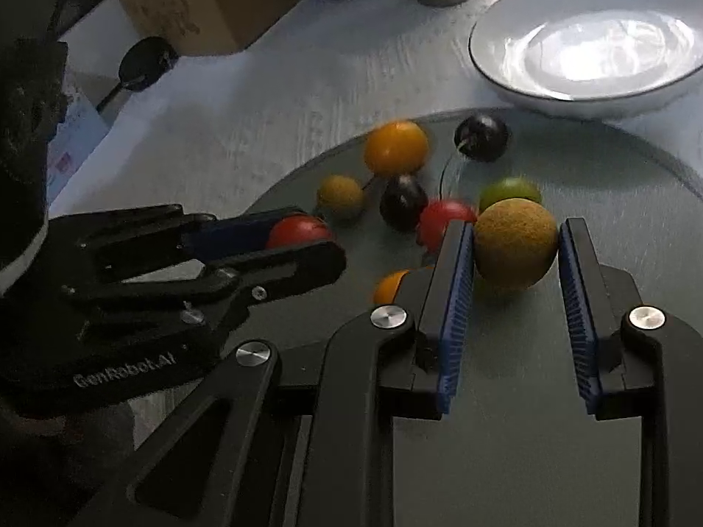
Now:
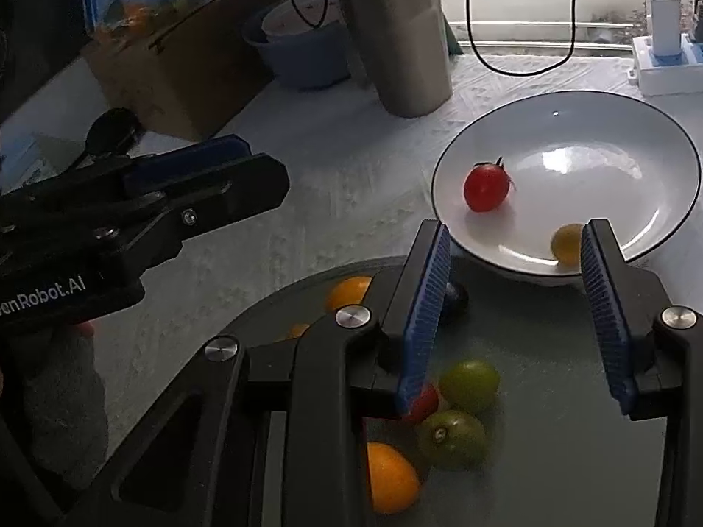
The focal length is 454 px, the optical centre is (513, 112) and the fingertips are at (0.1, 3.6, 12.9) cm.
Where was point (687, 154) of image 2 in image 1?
out of view
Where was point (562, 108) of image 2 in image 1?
out of view
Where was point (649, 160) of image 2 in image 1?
[677, 17]
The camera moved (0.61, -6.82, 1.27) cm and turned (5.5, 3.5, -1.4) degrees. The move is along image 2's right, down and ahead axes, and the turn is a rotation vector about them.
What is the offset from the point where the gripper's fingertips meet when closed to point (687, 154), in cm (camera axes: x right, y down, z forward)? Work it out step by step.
Match in image 1: out of view, so can't triangulate
Depth ≈ 28.5 cm
Right of the camera ≈ 11.5 cm
Down from the camera ≈ 2.7 cm
Offset = (right, down, depth) − fingertips = (11.5, 2.7, 28.5) − (0.1, 3.6, 12.9) = (11.4, -0.9, 15.6) cm
Between the fingers? no
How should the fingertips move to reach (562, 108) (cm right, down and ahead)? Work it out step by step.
Match in image 1: out of view, so can't triangulate
Depth ≈ 36.0 cm
Right of the camera = (x − centre x) × depth / focal length = (562 − 513) × 36.0 / 454 = 3.9 cm
Down from the camera = (y − centre y) × depth / focal length = (108 − 112) × 36.0 / 454 = -0.3 cm
Offset = (right, down, depth) − fingertips = (3.9, -0.3, 36.0) − (0.1, 3.6, 12.9) = (3.8, -3.9, 23.1) cm
Between the fingers? no
